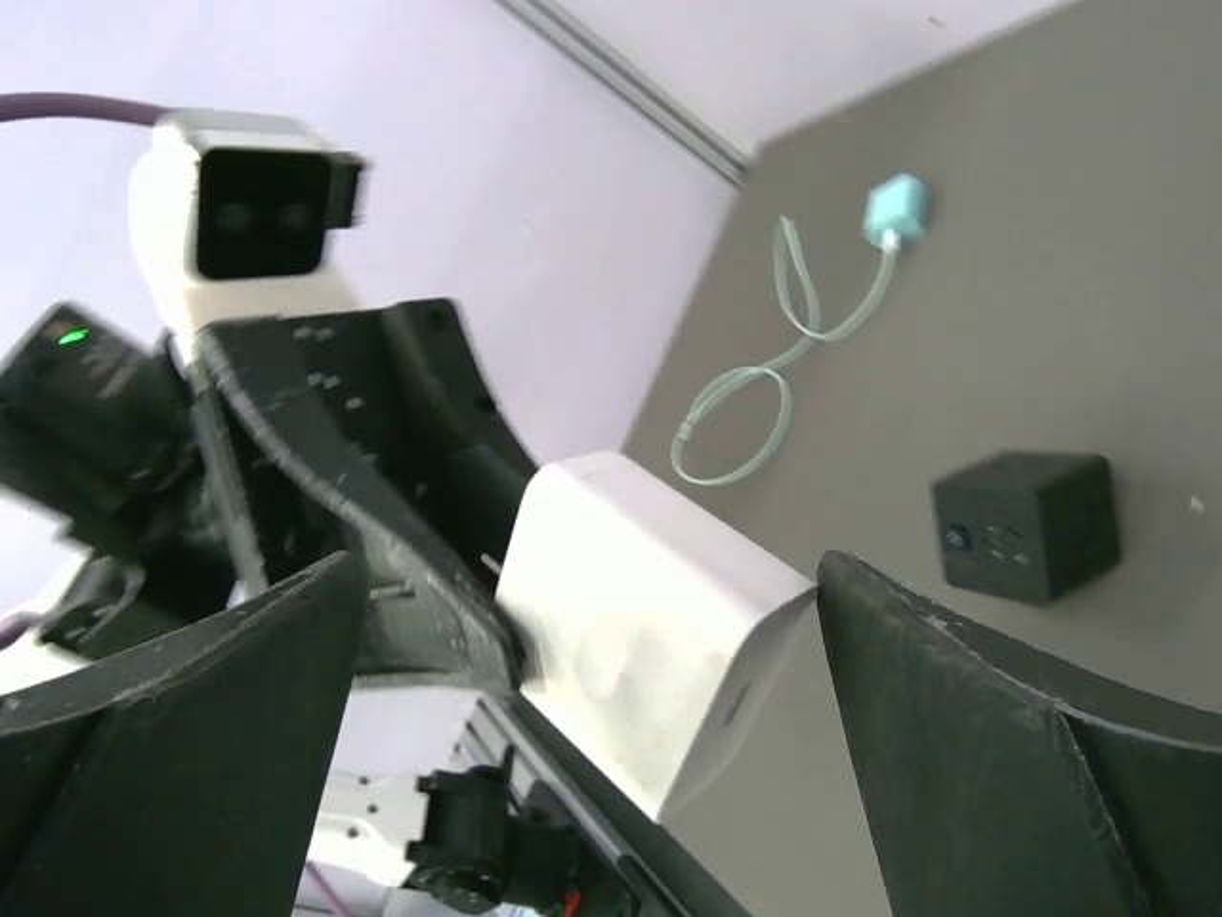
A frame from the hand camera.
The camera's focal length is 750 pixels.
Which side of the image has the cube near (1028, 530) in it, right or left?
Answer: right
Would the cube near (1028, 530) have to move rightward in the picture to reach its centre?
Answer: no
